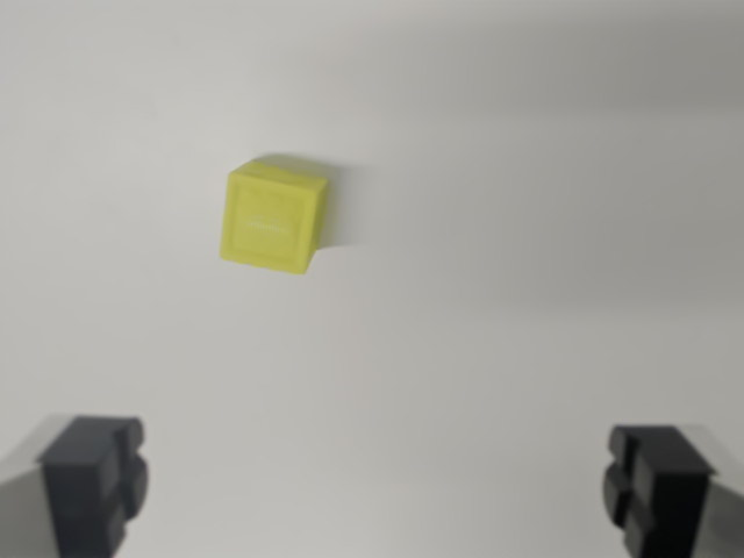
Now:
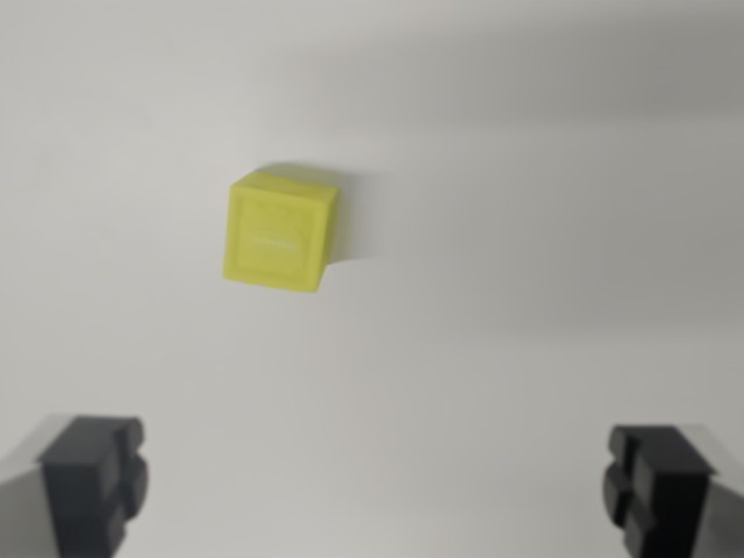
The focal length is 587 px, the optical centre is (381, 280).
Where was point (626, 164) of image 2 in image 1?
[595, 162]
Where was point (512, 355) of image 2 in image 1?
[488, 338]
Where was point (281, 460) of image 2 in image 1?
[272, 432]
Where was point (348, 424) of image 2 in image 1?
[334, 399]
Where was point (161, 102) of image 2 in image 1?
[165, 94]
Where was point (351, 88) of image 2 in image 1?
[342, 86]
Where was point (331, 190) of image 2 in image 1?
[322, 180]
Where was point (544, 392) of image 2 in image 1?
[517, 373]
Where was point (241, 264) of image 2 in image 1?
[236, 246]
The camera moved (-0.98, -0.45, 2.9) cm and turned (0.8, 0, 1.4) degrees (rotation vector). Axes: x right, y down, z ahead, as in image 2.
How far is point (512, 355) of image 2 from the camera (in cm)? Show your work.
Match in image 1: (488, 338)
Lens distortion: small
Corrected for the turn = (488, 338) rotated by (-0.8, 0, -1.4) degrees = (490, 344)
Parallax in x = 490 - 512 = -22 px
Pixels from centre = 490 - 381 = 109 px
Depth = (focal length * move right - pixels from centre * move ahead) / parallax = (587 * (-0.98) - 109 * 2.9) / (-22) = (-575.26 - 316.1) / (-22) = -891.36 / (-22) = 40.5 cm
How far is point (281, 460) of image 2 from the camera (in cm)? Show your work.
Match in image 1: (272, 432)
Lens distortion: small
Corrected for the turn = (272, 432) rotated by (-0.8, 0, -1.4) degrees = (275, 443)
Parallax in y = 443 - 460 = -17 px
Pixels from centre = 443 - 280 = 163 px
Depth = (focal length * move down - pixels from centre * move ahead) / parallax = (587 * (-0.45) - 163 * 2.9) / (-17) = (-264.15 - 472.7) / (-17) = -736.85 / (-17) = 43.3 cm
